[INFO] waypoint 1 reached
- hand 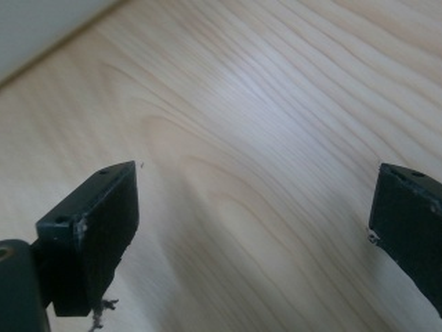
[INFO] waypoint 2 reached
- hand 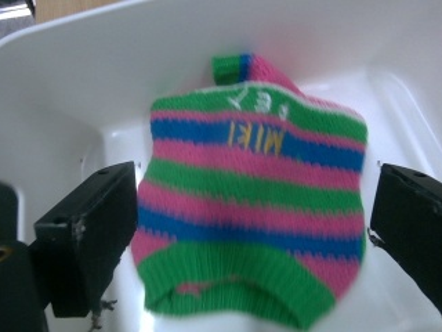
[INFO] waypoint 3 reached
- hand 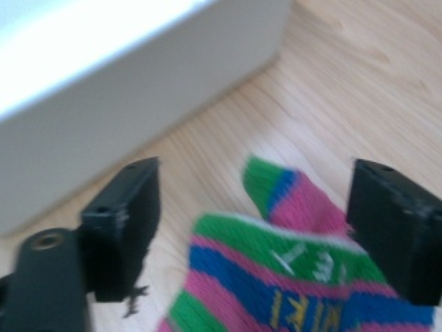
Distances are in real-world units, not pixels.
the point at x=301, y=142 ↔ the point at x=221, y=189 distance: 2.7 inches
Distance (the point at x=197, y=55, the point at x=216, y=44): 0.6 inches
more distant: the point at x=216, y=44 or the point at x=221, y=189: The point at x=221, y=189
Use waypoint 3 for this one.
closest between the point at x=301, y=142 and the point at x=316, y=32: The point at x=301, y=142
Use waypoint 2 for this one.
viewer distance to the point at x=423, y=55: 8.3 inches
